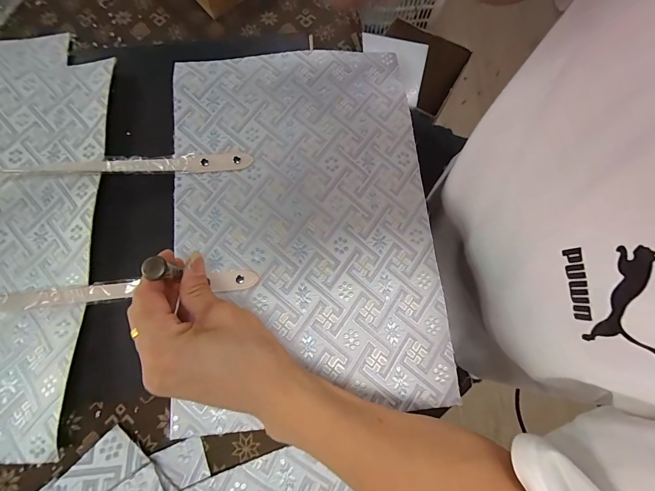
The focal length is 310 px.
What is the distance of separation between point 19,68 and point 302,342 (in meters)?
0.458

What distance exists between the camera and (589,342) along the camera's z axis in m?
0.181

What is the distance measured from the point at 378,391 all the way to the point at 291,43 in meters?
0.403

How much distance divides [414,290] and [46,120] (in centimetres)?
44.6

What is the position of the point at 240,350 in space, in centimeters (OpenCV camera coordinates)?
(-5.9, 7.2, 21.2)

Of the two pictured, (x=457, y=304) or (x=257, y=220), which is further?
(x=457, y=304)

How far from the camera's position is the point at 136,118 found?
355mm

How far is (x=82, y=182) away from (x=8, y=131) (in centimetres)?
11.8

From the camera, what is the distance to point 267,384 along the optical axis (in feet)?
0.692

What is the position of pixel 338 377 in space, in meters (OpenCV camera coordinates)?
(0.010, 0.124, 0.292)

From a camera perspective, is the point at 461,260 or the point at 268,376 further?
the point at 461,260

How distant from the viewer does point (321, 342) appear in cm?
29.9

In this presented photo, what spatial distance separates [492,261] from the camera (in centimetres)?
29.9

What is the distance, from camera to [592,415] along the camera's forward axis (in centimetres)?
22.9

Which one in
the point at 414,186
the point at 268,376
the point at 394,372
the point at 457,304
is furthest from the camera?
the point at 457,304

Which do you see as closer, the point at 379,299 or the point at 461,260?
the point at 379,299

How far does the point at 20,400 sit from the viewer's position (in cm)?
27.4

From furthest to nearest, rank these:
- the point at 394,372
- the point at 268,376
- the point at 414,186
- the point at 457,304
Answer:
the point at 457,304 → the point at 414,186 → the point at 394,372 → the point at 268,376

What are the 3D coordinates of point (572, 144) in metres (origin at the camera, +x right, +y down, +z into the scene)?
(0.155, -0.064, 0.197)

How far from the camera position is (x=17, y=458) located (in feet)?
0.860

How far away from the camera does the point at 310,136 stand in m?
0.350

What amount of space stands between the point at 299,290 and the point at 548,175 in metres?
0.224

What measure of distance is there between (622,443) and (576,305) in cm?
8.2
